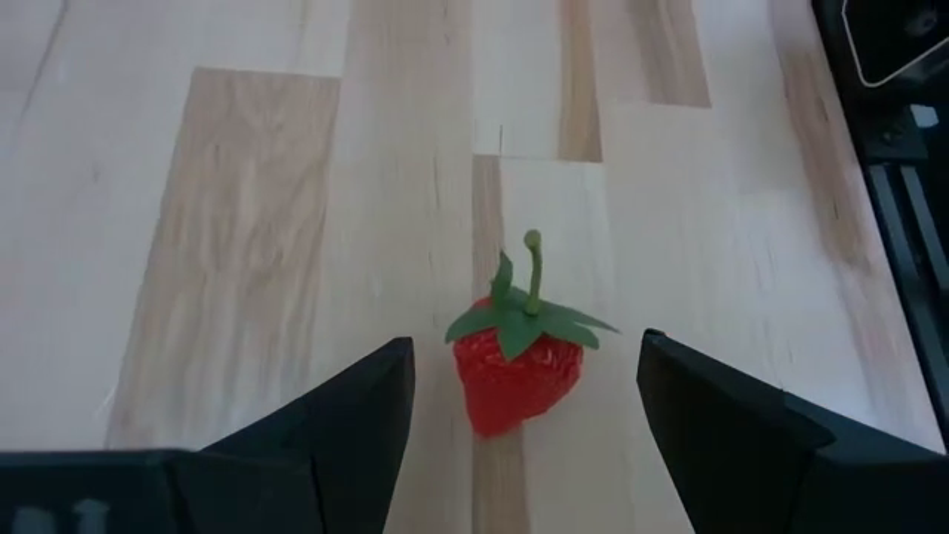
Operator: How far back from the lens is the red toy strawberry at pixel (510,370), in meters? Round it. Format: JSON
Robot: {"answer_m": 0.11}
